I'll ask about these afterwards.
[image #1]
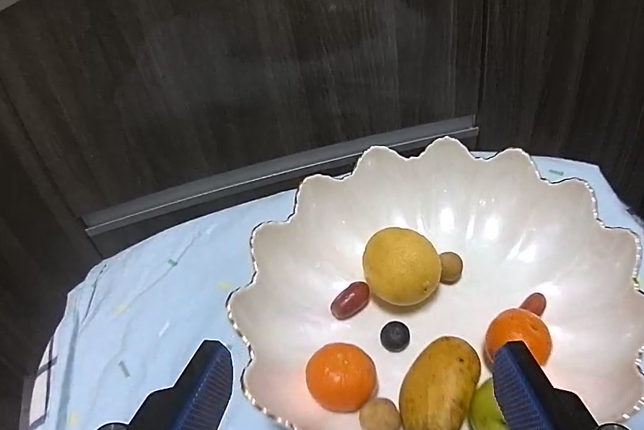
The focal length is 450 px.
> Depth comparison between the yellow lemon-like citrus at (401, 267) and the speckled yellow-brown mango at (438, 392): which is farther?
The yellow lemon-like citrus.
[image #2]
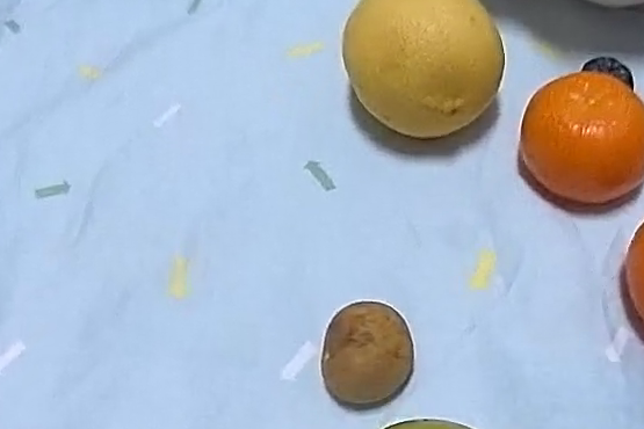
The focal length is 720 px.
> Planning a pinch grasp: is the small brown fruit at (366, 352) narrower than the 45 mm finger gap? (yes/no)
Yes.
